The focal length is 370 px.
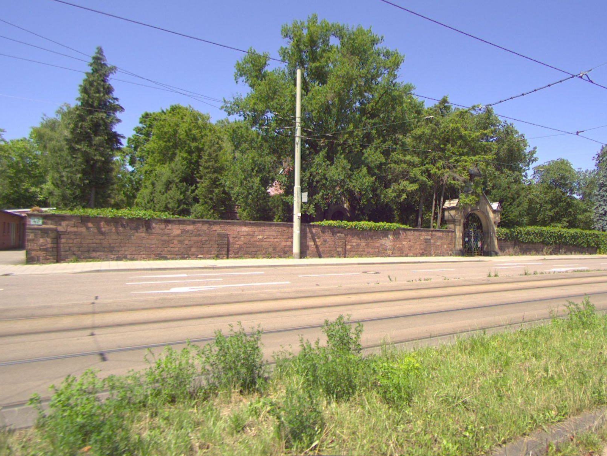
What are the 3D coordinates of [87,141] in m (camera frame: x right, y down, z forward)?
(-12.22, -4.66, 21.86)

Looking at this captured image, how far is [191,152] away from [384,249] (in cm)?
2941

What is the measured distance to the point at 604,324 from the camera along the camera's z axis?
521cm

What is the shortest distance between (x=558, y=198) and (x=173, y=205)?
50.0m

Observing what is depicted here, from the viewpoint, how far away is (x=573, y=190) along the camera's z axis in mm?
49468

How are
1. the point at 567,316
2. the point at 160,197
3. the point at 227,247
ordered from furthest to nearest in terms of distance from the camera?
the point at 160,197 → the point at 227,247 → the point at 567,316

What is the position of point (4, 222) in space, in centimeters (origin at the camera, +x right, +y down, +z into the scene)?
(-2582, -48, 3377)

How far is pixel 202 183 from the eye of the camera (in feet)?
143

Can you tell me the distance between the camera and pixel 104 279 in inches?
471

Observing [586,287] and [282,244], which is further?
[282,244]

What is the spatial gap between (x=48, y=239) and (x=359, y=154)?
73.0 ft

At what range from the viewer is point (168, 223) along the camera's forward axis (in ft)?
61.2

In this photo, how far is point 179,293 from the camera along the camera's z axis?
956 centimetres

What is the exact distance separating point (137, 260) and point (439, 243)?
2013 centimetres

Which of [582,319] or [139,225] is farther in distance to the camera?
[139,225]

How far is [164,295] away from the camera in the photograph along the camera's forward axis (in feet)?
30.7

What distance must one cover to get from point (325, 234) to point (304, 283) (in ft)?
35.2

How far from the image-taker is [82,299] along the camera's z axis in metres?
8.77

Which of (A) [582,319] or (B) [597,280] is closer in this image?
(A) [582,319]

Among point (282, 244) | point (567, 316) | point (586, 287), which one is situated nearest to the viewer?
point (567, 316)

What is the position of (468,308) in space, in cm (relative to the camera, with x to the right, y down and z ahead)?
(355, 166, 785)

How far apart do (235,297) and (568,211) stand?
54586mm

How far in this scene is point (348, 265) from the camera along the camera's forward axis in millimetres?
17400
